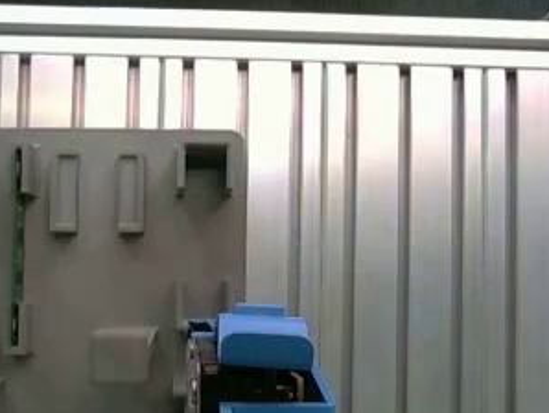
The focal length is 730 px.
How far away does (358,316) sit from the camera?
53.2 cm

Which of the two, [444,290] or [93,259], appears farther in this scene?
[444,290]

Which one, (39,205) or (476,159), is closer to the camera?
(39,205)

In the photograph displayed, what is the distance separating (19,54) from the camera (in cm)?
52.3

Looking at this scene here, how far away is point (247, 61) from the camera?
54.4 cm

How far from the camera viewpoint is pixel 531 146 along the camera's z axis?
0.561 m

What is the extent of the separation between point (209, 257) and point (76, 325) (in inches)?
4.13

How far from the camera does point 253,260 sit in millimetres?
526

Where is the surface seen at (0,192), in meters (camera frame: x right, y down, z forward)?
(-0.192, -0.010, 0.497)

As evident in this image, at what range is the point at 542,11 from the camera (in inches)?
58.23

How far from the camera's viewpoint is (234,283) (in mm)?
517

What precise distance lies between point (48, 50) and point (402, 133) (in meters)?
0.266

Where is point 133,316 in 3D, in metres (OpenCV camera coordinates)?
(-0.099, 0.077, 0.503)

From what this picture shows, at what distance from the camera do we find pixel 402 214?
1.789ft

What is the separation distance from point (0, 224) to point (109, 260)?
81 millimetres

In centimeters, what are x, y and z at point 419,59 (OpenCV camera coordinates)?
(10.5, -10.7, 55.7)

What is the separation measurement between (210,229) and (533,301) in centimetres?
24.2

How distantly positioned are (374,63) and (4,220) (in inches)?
11.49

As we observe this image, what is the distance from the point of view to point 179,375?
0.498 meters

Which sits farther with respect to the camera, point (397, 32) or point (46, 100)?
point (397, 32)

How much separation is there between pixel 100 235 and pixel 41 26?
0.526 feet
